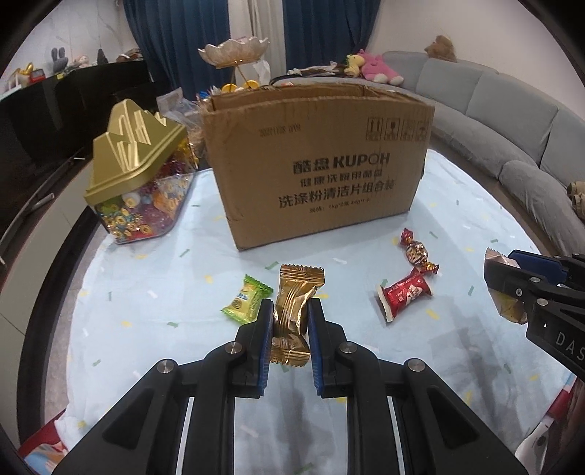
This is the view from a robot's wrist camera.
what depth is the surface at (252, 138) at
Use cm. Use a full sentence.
In camera coordinates, the surface at (252, 138) has a depth of 15.9 cm.
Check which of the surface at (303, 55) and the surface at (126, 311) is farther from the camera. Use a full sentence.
As for the surface at (303, 55) and the surface at (126, 311), the farther away is the surface at (303, 55).
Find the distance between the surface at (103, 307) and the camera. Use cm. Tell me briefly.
The camera depth at the surface at (103, 307) is 19.7 cm.
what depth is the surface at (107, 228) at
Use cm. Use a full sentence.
The camera's distance to the surface at (107, 228) comes out to 25.4 cm.
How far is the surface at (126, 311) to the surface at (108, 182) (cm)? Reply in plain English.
Straight-line distance, the surface at (126, 311) to the surface at (108, 182): 16.0 cm.
